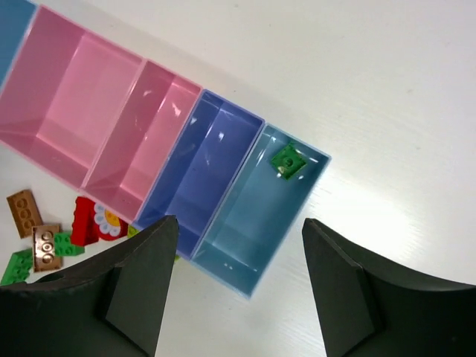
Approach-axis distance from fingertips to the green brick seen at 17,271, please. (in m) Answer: The green brick seen at 17,271: 0.090m.
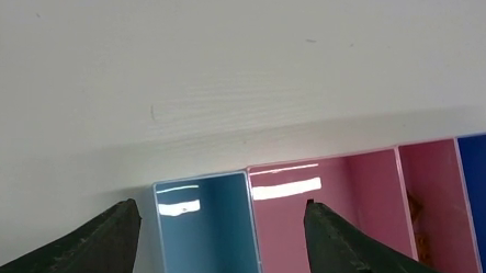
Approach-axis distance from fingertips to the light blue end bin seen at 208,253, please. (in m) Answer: The light blue end bin seen at 208,253: 0.100m.
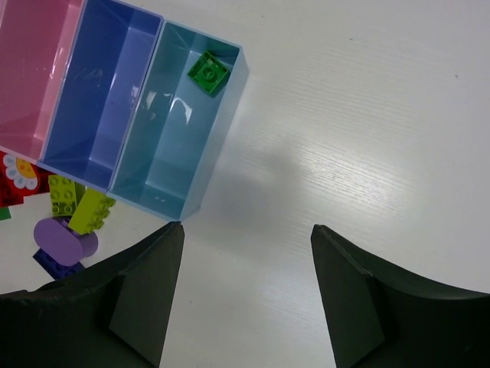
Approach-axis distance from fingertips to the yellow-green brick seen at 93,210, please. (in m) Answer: The yellow-green brick seen at 93,210: 0.117m.
